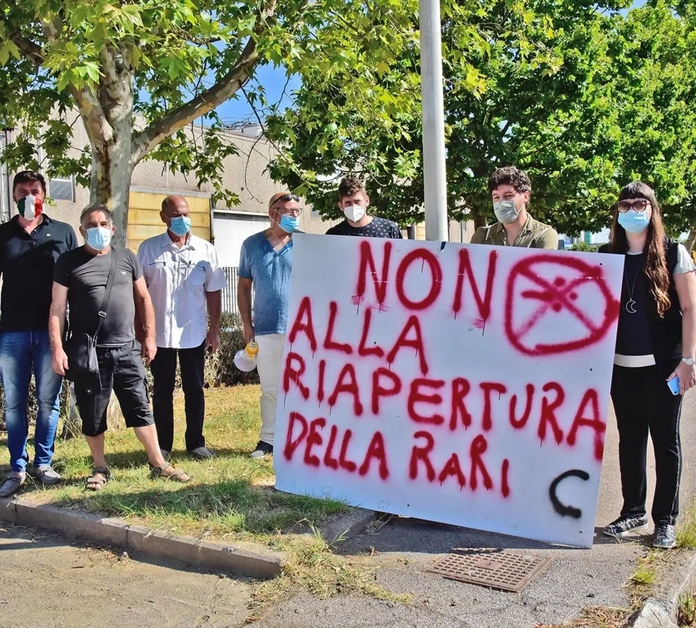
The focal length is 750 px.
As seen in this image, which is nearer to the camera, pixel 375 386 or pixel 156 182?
pixel 375 386

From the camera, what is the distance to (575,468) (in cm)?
387

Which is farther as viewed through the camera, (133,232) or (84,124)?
(133,232)

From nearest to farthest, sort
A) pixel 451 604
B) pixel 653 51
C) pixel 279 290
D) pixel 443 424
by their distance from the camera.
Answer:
pixel 451 604 < pixel 443 424 < pixel 279 290 < pixel 653 51

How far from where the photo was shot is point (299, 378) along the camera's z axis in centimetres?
459

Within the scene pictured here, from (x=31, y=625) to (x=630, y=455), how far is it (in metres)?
3.12

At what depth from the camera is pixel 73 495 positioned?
15.4ft

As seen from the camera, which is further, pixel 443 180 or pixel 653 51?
pixel 653 51

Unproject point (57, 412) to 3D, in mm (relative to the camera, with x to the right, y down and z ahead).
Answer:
(-2005, 681, 5184)

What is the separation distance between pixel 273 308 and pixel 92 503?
1.83m

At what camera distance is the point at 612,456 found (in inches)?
232

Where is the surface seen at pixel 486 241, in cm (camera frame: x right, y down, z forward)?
(87, -46, 471)

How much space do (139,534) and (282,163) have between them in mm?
4961

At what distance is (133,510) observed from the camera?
14.3ft

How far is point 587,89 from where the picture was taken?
13695 millimetres

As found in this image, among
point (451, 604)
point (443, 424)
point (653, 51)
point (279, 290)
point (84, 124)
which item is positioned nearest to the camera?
point (451, 604)

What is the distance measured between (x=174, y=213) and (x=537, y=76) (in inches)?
402

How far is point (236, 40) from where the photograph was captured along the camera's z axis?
734 cm

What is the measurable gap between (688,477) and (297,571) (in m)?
3.03

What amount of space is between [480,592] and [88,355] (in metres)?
2.68

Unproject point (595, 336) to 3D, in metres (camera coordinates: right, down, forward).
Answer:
(1.28, 0.12, 3.88)

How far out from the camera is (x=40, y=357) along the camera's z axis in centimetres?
500

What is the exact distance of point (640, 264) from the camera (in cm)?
397
